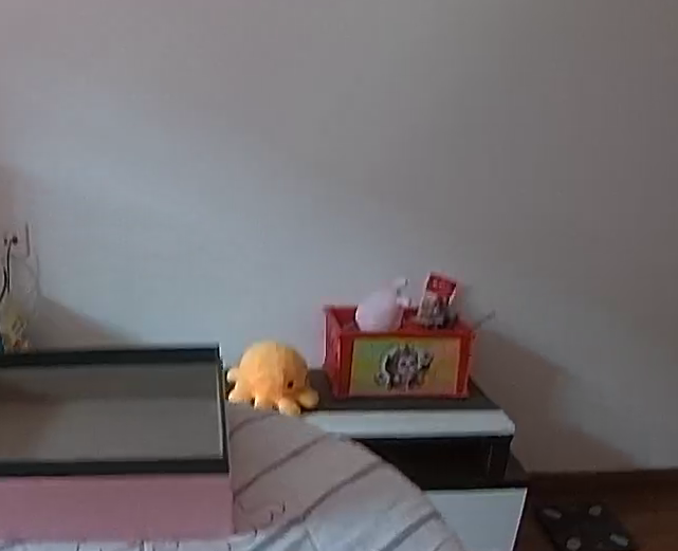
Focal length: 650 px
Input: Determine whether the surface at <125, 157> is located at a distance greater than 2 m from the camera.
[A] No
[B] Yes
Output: [A] No
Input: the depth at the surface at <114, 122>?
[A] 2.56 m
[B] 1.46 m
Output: [B] 1.46 m
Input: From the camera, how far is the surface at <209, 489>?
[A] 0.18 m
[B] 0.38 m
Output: [B] 0.38 m
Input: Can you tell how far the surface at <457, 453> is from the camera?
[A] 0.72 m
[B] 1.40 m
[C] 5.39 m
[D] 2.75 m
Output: [B] 1.40 m
